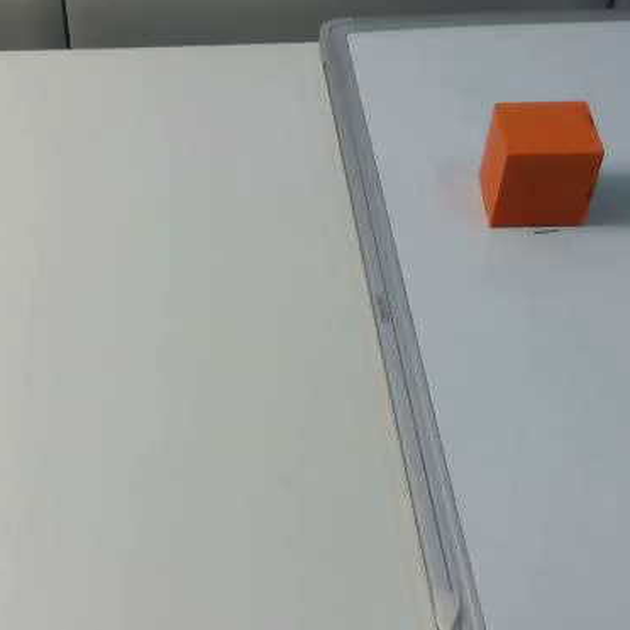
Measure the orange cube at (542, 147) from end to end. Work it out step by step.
Actual size ~ 6.7 cm
Endpoints: (542, 102), (542, 227)
Size in pixels = 227 - 102 = 125 px
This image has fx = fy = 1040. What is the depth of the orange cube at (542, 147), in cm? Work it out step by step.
Distance = focal length * actual size / size in pixels = 1040 * 6.7 / 125 = 55.7 cm
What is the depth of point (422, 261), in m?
0.58
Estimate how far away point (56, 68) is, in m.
0.73
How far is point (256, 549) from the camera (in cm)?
46.4
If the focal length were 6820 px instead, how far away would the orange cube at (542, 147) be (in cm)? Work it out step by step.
Distance = focal length * actual size / size in pixels = 6820 * 6.7 / 125 = 365.6 cm
